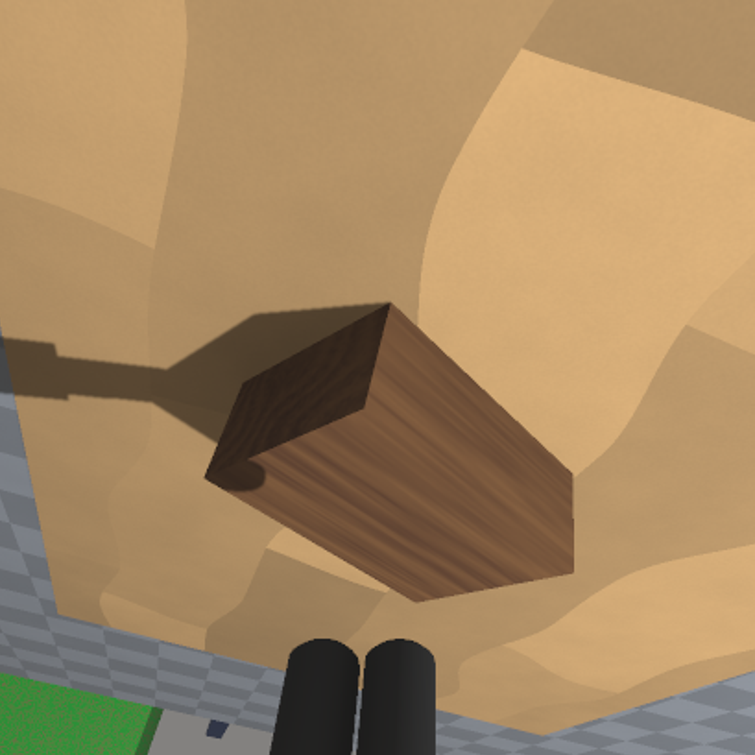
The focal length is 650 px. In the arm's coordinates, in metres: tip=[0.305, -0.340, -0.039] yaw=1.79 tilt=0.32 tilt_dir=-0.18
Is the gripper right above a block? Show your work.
Block: pixel (397, 464)
Going straight down, the gripper lands at: (400, 466)
Error right in the picture ≈ -0.001 m
Error up in the picture ≈ 0.001 m
Picture right, in the arm's axes = (cos(yaw), sin(yaw)) = (cos(1.79), sin(1.79)) = (-0.217, 0.976)
Picture up, in the arm's axes = (-sin(yaw), cos(yaw)) = (-0.976, -0.217)
Move = error right × picture right + error up × picture up = -0.001 × (-0.217, 0.976) + 0.001 × (-0.976, -0.217) = (-0.001, -0.001) m
Target = tip + move = (0.305, -0.340) + (-0.001, -0.001) = (0.304, -0.341) m
Distance to move = √((-0.001)² + (-0.001)²) = 0.001 m
Lined up (within 0.02 m)? 0.001 < 0.02, so yes
